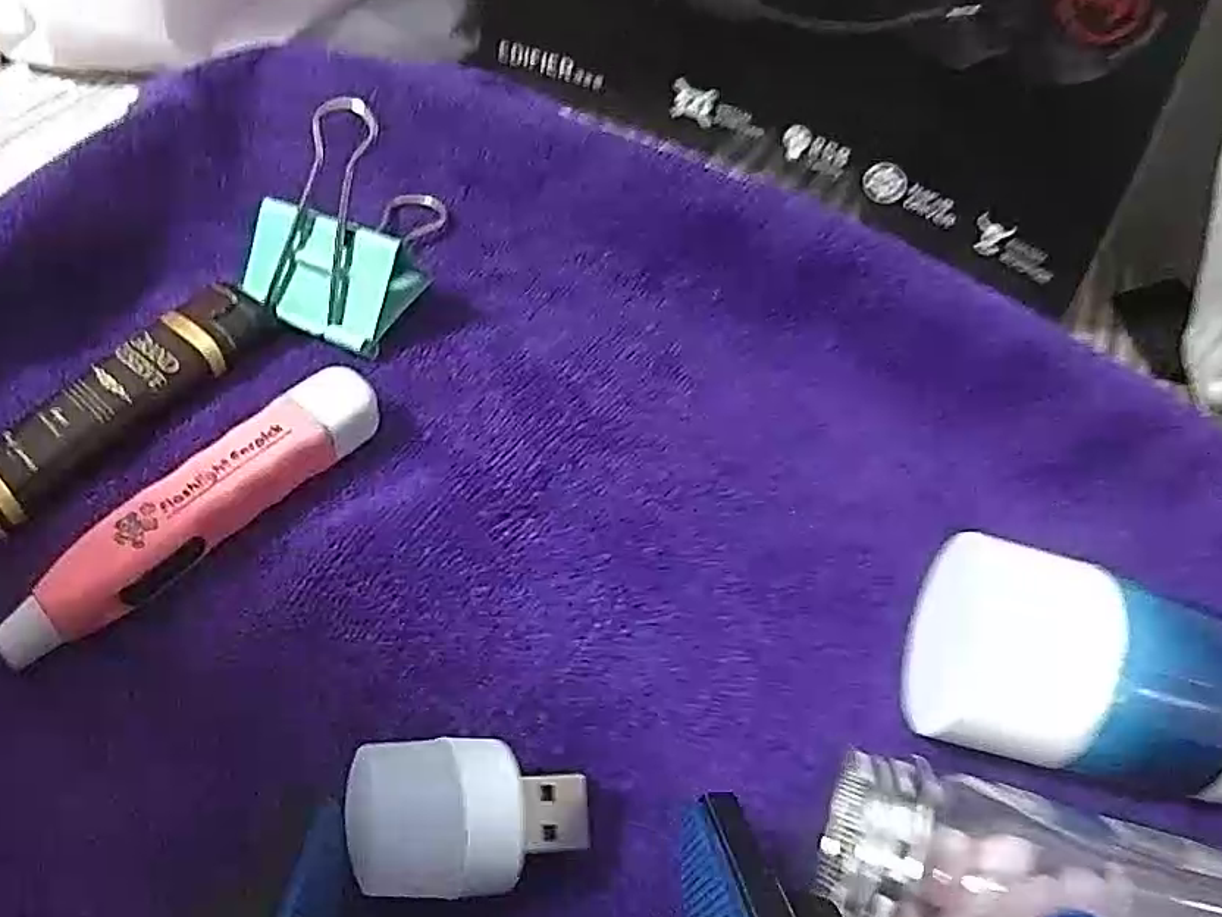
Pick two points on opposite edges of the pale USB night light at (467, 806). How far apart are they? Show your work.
Physical span ≈ 2.3 cm
Opposite edges: (467, 738), (467, 900)
Span in the image = 900 - 738 = 162 px
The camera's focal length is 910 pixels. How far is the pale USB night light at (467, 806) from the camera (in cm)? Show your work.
Depth = focal length × physical span / span in the image = 910 × 2.3 / 162 = 12.9 cm
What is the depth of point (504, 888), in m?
0.12
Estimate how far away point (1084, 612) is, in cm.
12.4
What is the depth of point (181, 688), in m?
0.15
